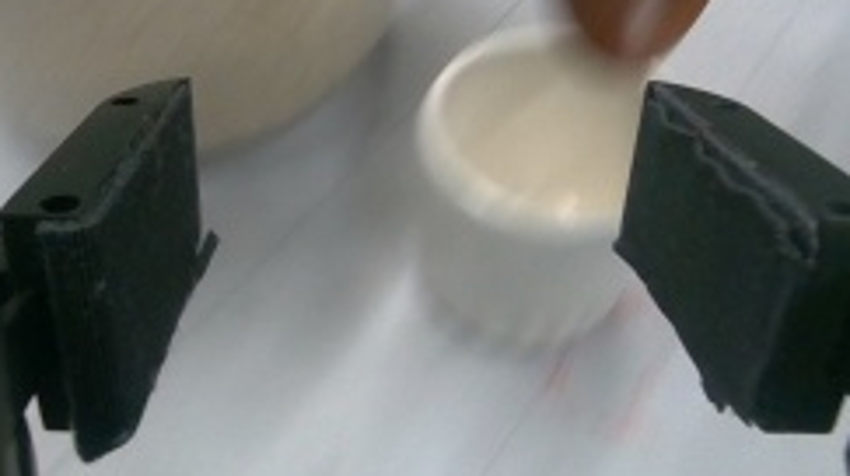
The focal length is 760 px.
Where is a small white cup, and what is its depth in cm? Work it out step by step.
Location: (529, 110)
Edge pixels: (512, 340), (535, 29)
Size in pixels = sqrt((535 - 512)^2 + (340 - 29)^2) = 312 px
Actual size: about 8.8 cm
Depth = focal length * actual size / size in pixels = 760 * 8.8 / 312 = 21.4 cm
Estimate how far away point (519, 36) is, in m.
0.202
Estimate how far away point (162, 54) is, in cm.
20.9
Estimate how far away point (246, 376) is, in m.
0.218
